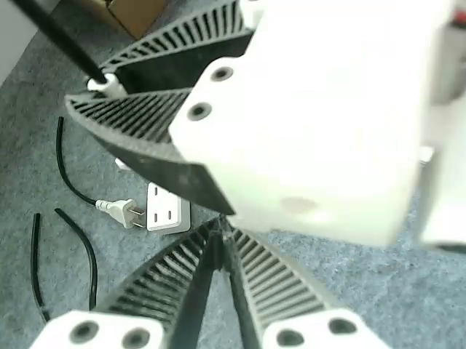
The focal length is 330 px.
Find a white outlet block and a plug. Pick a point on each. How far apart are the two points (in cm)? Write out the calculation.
White outlet block: at (169, 211), depth ≈ 25.1 cm
Plug: at (124, 211), depth ≈ 26.6 cm
Difference in the image plane ≈ 3.9 cm
Depth difference = 26.6 − 25.1 = 1.5 cm
Distance = √(difference in the image plane² + depth difference²) = √(3.9² + 1.5²) = 4.2 cm
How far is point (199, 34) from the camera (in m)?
0.098
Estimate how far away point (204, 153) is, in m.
0.062
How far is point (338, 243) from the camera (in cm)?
22.5
